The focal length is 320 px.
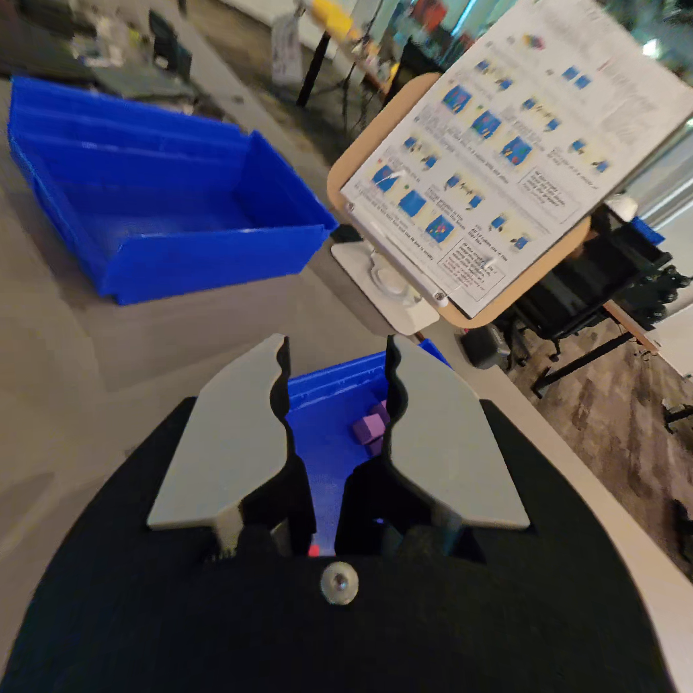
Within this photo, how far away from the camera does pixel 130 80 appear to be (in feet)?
2.054

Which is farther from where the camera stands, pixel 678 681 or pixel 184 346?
pixel 678 681

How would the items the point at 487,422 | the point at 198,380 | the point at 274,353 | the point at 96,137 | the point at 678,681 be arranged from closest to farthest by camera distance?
the point at 487,422 → the point at 274,353 → the point at 198,380 → the point at 96,137 → the point at 678,681

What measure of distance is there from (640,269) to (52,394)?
220.5 centimetres

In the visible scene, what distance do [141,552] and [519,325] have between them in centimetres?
306.7

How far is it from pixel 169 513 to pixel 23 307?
0.346 meters

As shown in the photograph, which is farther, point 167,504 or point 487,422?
point 487,422

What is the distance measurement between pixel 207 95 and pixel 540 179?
75.0 centimetres

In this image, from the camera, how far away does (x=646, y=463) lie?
8.308 feet

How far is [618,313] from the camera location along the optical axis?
1831mm

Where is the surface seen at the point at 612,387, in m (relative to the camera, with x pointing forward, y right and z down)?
(3.220, 2.610, 0.419)

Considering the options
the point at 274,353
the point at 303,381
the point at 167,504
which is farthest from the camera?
the point at 303,381

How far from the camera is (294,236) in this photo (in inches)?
16.33

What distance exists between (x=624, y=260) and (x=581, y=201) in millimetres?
1690

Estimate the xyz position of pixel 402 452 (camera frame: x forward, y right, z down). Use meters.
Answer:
(0.076, 0.013, 0.025)

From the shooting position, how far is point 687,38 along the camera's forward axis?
3929 millimetres

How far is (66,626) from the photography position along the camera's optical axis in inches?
1.79

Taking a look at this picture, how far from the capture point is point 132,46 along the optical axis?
0.759 metres

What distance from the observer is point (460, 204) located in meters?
0.484

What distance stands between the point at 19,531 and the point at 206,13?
17.175 feet

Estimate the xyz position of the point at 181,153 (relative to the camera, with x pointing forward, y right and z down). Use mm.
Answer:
(452, -226, -263)

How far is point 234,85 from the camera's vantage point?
3.073 ft

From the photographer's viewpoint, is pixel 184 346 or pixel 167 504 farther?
pixel 184 346
